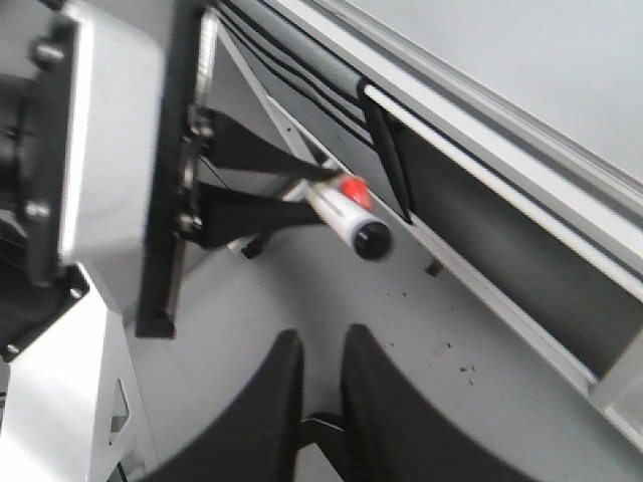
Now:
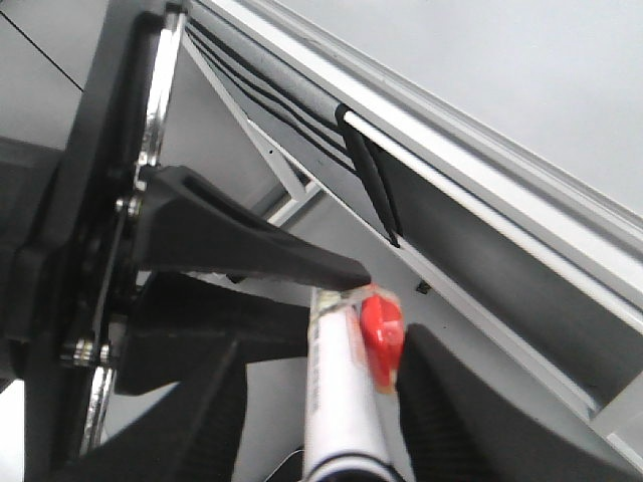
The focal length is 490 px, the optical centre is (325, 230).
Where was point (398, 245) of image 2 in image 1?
[411, 222]
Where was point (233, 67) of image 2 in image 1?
[258, 42]
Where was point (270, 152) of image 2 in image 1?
[288, 129]
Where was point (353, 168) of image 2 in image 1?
[371, 142]
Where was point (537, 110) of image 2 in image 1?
[546, 79]
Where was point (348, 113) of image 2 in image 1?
[368, 87]
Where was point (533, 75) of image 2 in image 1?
[545, 45]
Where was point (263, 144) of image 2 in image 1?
[282, 121]
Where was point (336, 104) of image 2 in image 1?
[357, 78]
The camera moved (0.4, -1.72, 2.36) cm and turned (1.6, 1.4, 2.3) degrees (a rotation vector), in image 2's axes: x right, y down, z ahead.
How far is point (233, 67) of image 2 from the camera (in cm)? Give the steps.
In image 1: (258, 42)
Lens distortion: small
Without the rotation = (258, 42) rotated by (-1.6, -1.4, -2.3) degrees = (239, 60)
Disparity in y = 60 - 67 = -7 px, too small to triangulate
Depth ~ 62.7 cm
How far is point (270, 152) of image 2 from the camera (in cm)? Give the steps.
In image 1: (288, 129)
Lens distortion: small
Without the rotation = (288, 129) rotated by (-1.6, -1.4, -2.3) degrees = (272, 145)
Disparity in y = 145 - 152 = -7 px, too small to triangulate
Depth ~ 101.7 cm
